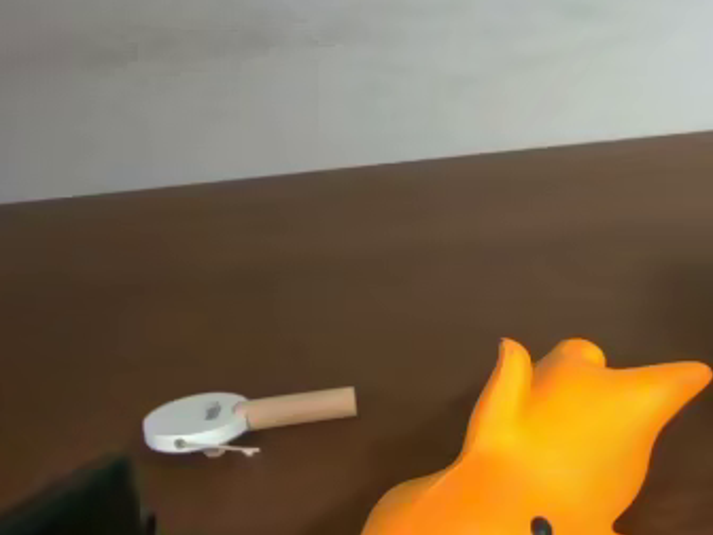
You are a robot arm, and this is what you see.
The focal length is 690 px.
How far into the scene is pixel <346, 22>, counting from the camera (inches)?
Roughly 22.2in from the viewpoint.
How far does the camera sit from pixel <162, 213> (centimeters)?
I'd estimate 61.6cm.
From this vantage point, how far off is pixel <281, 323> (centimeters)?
Looks like 44.2cm.
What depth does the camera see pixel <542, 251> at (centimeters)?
Roughly 45.5cm.
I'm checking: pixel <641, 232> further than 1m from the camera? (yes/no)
No.
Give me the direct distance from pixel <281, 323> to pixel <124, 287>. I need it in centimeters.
About 14.0cm.
